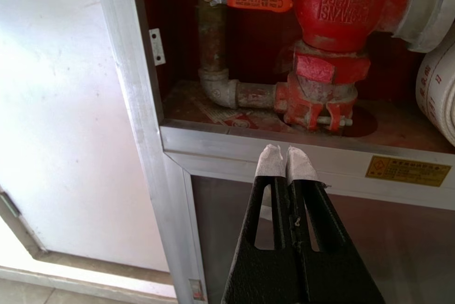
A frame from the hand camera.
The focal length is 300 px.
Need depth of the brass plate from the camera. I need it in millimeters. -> 371 millimeters
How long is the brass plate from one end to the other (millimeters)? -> 94 millimeters
